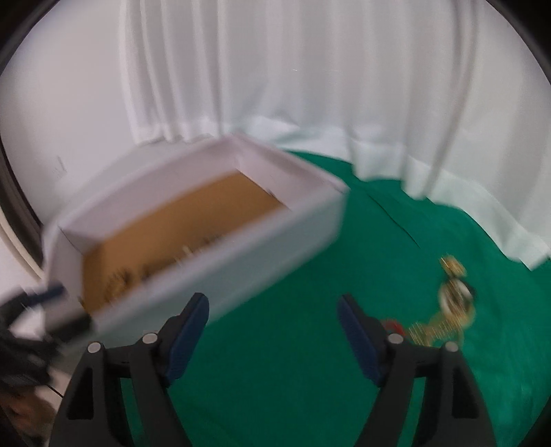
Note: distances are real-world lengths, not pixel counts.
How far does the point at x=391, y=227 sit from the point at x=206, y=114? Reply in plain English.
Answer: The real-world distance between the point at x=206, y=114 and the point at x=391, y=227 is approximately 0.672 m.
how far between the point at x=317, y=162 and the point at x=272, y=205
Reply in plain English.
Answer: Going straight from the point at x=317, y=162 to the point at x=272, y=205 covers 0.208 m.
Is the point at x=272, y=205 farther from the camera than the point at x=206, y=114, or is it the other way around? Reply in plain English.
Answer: When the point at x=272, y=205 and the point at x=206, y=114 are compared by camera distance, the farther is the point at x=206, y=114.
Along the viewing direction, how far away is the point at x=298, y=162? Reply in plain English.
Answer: The point at x=298, y=162 is at a depth of 0.319 m.
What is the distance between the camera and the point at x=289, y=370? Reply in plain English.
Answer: From the viewpoint of this photo, the point at x=289, y=370 is 0.205 m away.
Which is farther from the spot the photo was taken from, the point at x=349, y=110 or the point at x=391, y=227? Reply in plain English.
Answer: Looking at the point at x=349, y=110 and the point at x=391, y=227, the one further back is the point at x=349, y=110.
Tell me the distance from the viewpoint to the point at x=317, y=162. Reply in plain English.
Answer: Looking through the camera, the point at x=317, y=162 is about 0.513 m away.
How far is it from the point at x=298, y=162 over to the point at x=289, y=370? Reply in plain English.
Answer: The point at x=289, y=370 lies at a distance from the point at x=298, y=162 of about 0.294 m.
